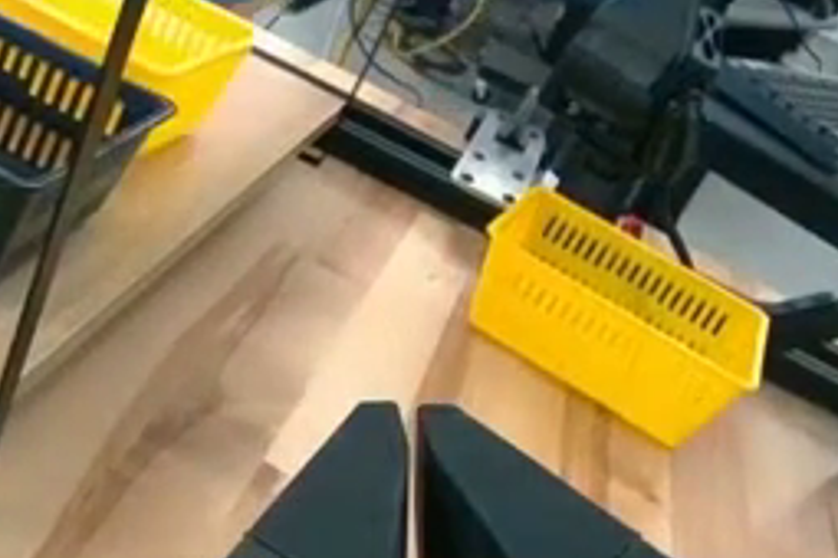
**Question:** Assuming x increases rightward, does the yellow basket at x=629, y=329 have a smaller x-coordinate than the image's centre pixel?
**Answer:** no

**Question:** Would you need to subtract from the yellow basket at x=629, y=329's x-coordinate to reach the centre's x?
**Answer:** yes

